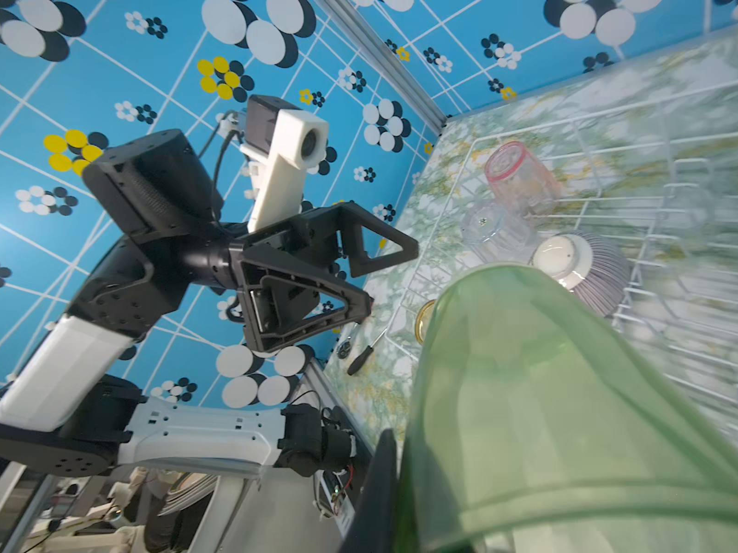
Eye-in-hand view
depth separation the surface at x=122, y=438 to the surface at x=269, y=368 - 41.1 cm
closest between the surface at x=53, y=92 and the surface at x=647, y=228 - the surface at x=647, y=228
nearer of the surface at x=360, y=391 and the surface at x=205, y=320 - the surface at x=360, y=391
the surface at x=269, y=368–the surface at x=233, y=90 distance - 61.2 cm
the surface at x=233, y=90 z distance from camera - 67.3 cm
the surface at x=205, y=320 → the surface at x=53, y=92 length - 44.8 cm
